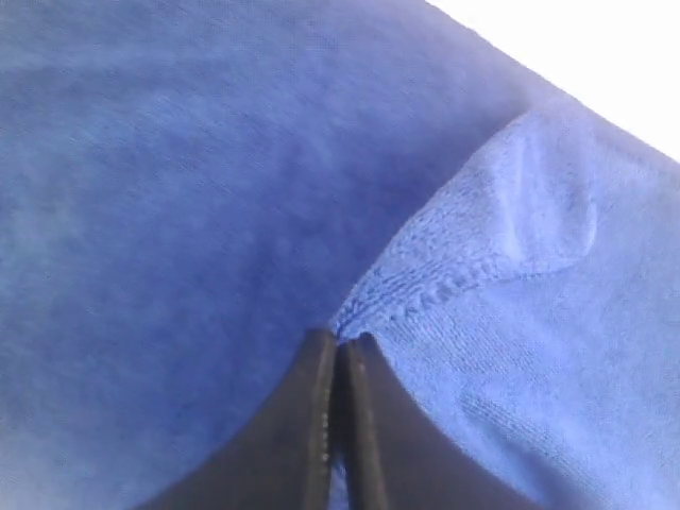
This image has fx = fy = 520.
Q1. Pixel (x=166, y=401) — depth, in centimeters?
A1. 21.7 centimeters

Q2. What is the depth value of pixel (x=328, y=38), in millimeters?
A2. 242 millimeters

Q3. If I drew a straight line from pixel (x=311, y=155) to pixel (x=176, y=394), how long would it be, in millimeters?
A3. 117 millimeters

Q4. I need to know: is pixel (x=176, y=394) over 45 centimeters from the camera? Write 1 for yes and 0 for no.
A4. 0

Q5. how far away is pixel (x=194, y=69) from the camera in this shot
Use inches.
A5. 9.4 inches

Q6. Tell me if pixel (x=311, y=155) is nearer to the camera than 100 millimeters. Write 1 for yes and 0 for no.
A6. 0

